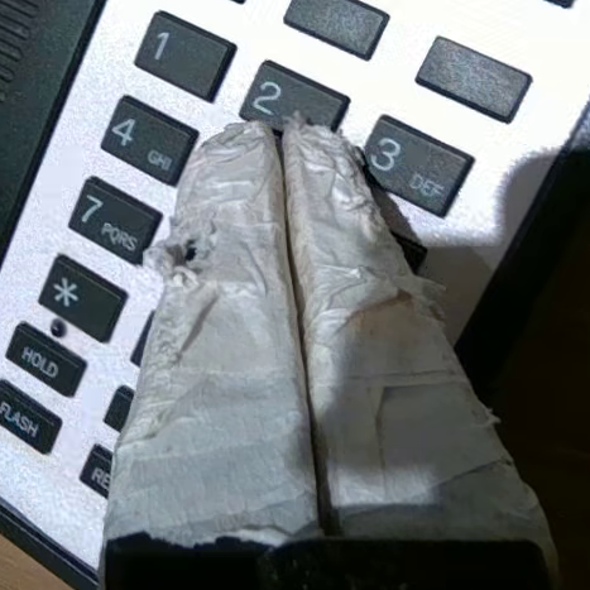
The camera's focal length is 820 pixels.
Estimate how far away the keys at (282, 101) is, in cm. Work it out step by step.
Real size ~ 1.5 cm
Edges: (252, 88), (339, 126)
Size in pixels = sqrt((339 - 252)**2 + (126 - 88)**2) = 95 px
Depth = focal length * real size / size in pixels = 820 * 1.5 / 95 = 12.9 cm
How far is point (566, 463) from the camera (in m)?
0.143
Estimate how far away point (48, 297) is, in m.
0.143
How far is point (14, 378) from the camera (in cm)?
14.6
